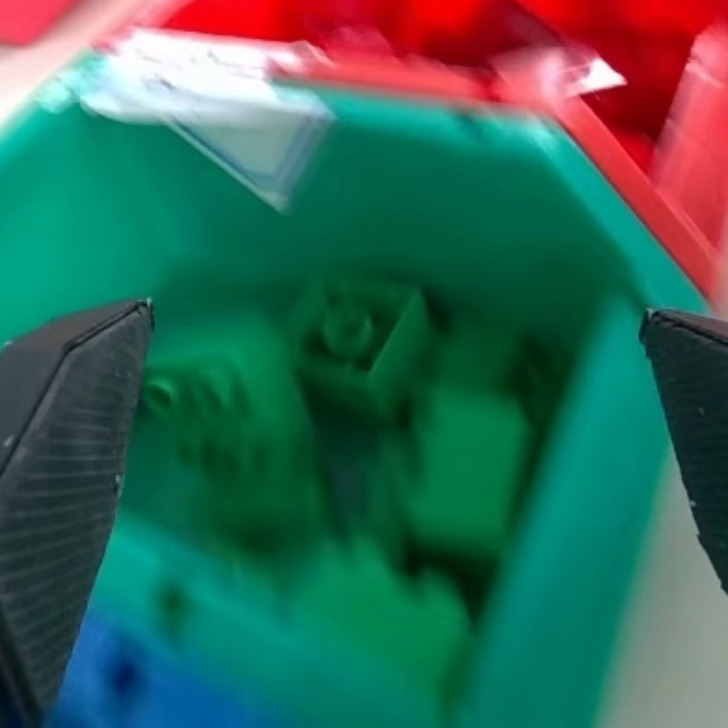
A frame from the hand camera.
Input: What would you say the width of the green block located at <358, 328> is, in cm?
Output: about 4 cm
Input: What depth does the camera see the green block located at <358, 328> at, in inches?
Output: about 7 in
